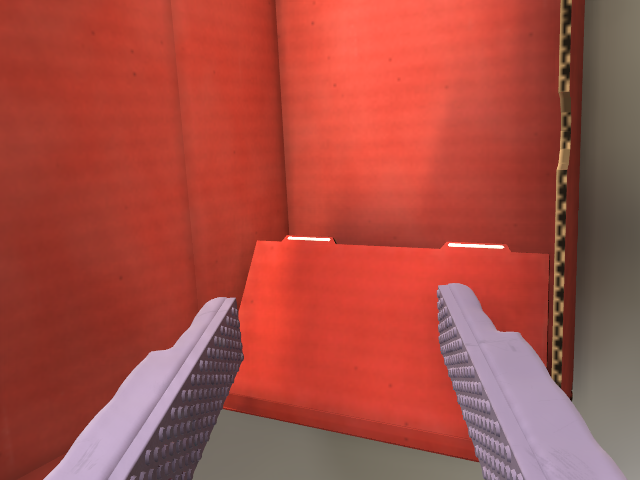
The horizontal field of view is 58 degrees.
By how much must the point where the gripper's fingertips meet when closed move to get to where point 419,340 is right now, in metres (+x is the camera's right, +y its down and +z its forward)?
(0.030, 0.007, 0.006)

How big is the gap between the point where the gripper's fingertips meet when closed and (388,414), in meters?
0.038

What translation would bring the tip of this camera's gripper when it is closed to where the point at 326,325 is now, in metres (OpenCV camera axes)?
(-0.004, 0.005, 0.024)

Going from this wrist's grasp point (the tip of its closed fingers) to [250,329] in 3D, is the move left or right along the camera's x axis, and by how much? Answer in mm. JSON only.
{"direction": "left", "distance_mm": 36}

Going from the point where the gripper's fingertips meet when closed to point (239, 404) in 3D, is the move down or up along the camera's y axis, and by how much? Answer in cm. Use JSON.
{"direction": "down", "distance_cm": 3.8}

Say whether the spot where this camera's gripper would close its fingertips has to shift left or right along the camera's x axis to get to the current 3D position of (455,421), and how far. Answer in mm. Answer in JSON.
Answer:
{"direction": "right", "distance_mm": 40}

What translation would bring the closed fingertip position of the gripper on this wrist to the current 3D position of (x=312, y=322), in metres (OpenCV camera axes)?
(-0.009, 0.004, 0.027)

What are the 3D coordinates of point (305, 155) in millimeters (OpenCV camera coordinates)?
(-7, -41, 280)

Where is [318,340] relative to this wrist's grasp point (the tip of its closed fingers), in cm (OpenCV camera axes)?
(-0.7, 1.0, 2.4)

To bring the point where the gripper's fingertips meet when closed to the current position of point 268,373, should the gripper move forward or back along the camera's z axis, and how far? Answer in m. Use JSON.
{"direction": "forward", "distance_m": 0.028}

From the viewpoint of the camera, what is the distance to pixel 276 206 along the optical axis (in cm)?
28.2

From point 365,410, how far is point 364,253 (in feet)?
0.199

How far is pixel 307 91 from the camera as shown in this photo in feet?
0.897

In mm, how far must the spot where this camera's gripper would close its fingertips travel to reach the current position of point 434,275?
42

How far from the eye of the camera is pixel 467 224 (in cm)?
25.0

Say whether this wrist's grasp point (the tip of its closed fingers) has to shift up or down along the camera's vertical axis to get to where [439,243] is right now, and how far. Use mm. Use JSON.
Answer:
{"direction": "up", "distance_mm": 28}

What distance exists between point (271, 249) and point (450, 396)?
0.098 m

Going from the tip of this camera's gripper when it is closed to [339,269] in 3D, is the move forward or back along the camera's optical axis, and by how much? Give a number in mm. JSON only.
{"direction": "forward", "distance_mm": 30}

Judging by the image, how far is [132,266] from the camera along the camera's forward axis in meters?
0.210

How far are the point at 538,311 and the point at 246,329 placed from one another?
117 mm
